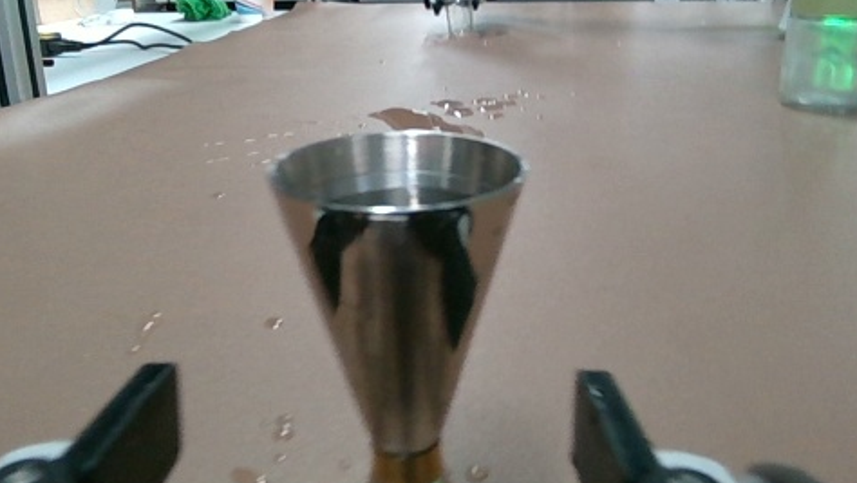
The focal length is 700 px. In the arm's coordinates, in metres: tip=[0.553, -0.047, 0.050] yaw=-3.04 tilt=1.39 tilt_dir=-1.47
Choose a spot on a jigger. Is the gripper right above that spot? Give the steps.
Jigger: pixel (398, 216)
Where the gripper would land: (377, 406)
Offset right in the image: about 0.008 m
Offset up in the image: about -0.023 m (as if seen from straight overhead; perspective puts the point's pixel above the landing spot)
Image right, in the arm's axes = (cos(yaw), sin(yaw)) = (cos(-3.04), sin(-3.04)) = (-0.995, -0.101)
Image up, in the arm's axes = (-sin(yaw), cos(yaw)) = (0.101, -0.995)
Move = offset right * image right + offset up * image up = 0.008 * (-0.995, -0.101) + (-0.023) * (0.101, -0.995) = (-0.010, 0.022) m
New position = tip + move = (0.553, -0.047) + (-0.010, 0.022) = (0.543, -0.025) m
Length of the move = sqrt((-0.010)^2 + 0.022^2) = 0.024 m
Lined up (within 0.02 m)? 0.024 >= 0.02, so no
